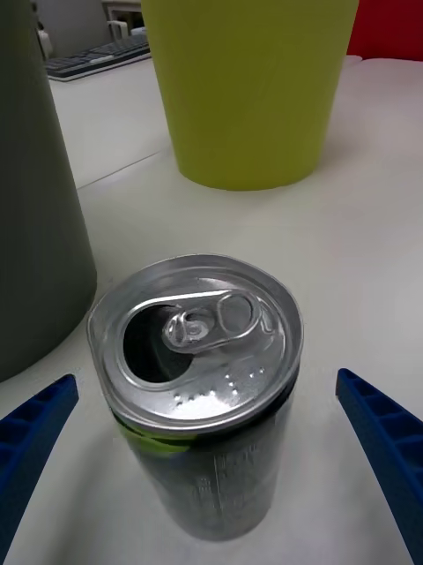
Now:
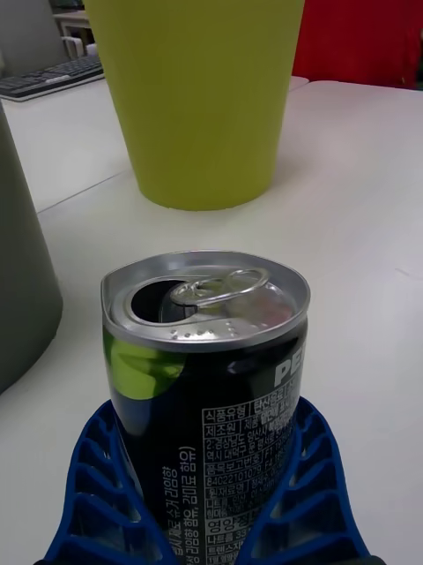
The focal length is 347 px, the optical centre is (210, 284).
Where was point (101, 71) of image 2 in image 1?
[145, 51]
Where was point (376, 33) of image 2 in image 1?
out of view
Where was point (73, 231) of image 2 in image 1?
[111, 208]
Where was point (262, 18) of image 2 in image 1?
out of view
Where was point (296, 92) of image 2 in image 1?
[348, 71]
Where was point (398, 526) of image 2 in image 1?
out of view
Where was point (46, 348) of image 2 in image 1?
[79, 320]
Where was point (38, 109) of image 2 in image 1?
[82, 88]
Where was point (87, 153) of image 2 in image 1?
[128, 131]
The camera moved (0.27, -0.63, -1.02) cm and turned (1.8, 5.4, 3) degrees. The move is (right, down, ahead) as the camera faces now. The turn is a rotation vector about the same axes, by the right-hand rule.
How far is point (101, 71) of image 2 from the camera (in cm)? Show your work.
In image 1: (145, 51)
Lens distortion: small
Without the rotation = (145, 51) rotated by (-1.8, -5.4, -3) degrees = (100, 66)
Shift in y = 66 - 71 = -5 px, too small to triangulate
Depth: about 80.6 cm
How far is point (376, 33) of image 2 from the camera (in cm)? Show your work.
In image 1: out of view, so can't triangulate
Depth: about 67.6 cm
